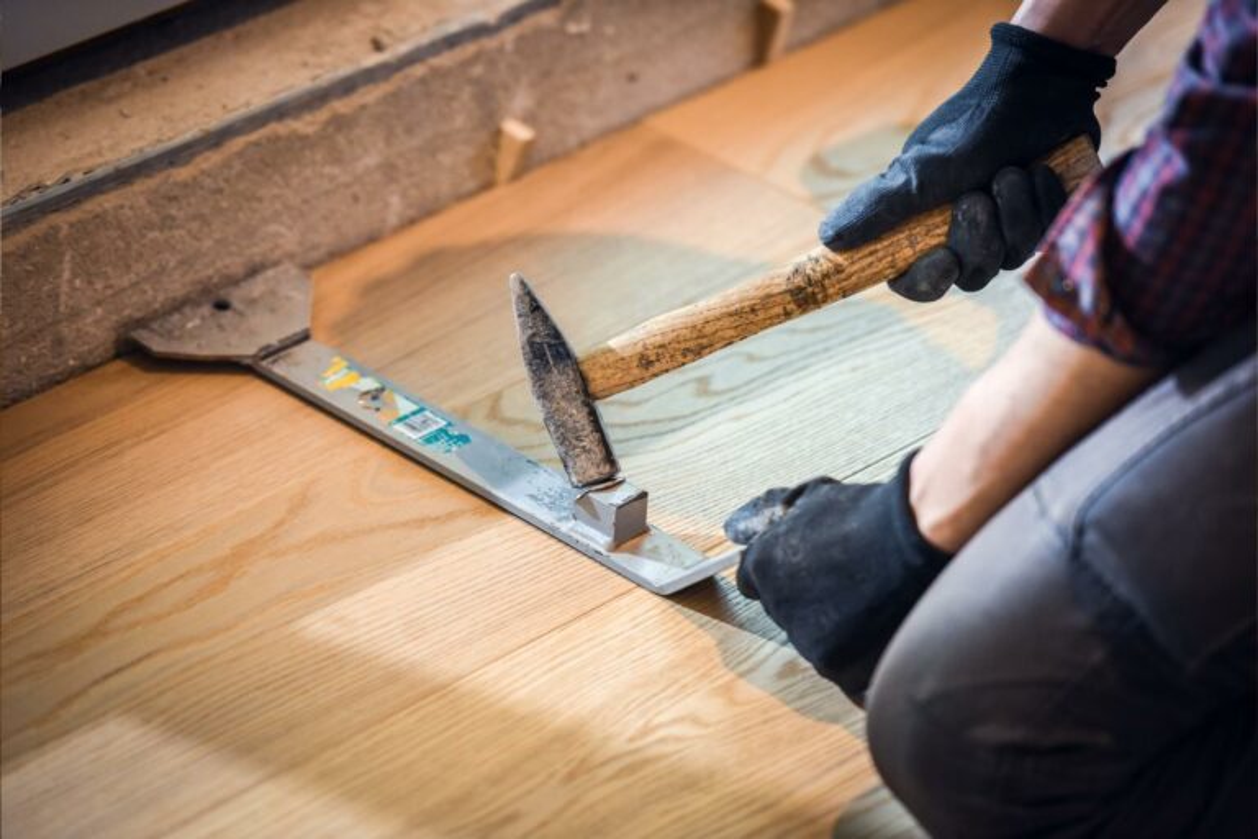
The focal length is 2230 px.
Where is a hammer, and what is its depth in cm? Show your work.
Pixel: (713, 328)
Opposite edges: (541, 402), (1091, 156)
Span in pixels = √((1091 − 541)² + (402 − 156)²) = 603 px
Physical span ≈ 29.2 cm
Distance = focal length × physical span ÷ span in pixels = 2230 × 29.2 ÷ 603 = 108.0 cm
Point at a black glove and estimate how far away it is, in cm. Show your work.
Pixel: (983, 164)
Opposite edges: (891, 285), (1081, 49)
Span in pixels = √((1081 − 891)² + (285 − 49)²) = 303 px
Physical span ≈ 14.7 cm
Distance = focal length × physical span ÷ span in pixels = 2230 × 14.7 ÷ 303 = 108.2 cm
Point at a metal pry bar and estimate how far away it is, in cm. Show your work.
Pixel: (421, 428)
Opposite edges: (190, 305), (711, 575)
Span in pixels = √((711 − 190)² + (575 − 305)²) = 587 px
Physical span ≈ 31.8 cm
Distance = focal length × physical span ÷ span in pixels = 2230 × 31.8 ÷ 587 = 120.8 cm
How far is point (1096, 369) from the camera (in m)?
0.934
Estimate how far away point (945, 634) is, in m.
0.944
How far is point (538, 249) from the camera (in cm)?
136.8
